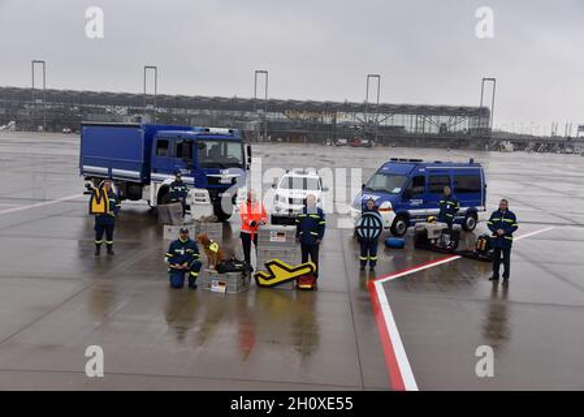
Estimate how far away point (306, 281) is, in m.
10.906
